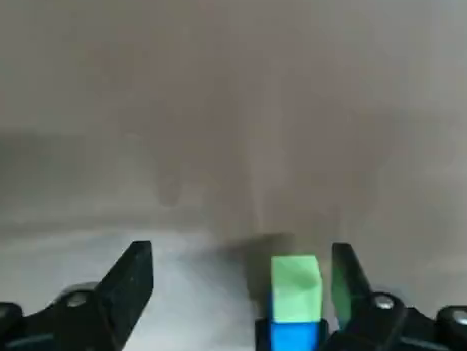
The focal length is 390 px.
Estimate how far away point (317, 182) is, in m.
0.163
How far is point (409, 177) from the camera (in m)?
0.165
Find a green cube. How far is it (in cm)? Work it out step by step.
Position in the image: (297, 283)
Endpoints: (296, 256), (298, 322)
Size in pixels = sqrt((298 - 296)^2 + (322 - 256)^2) = 66 px
Physical size: about 2.3 cm
Depth = focal length * physical size / size in pixels = 390 * 2.3 / 66 = 13.6 cm
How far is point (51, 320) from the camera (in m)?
0.095
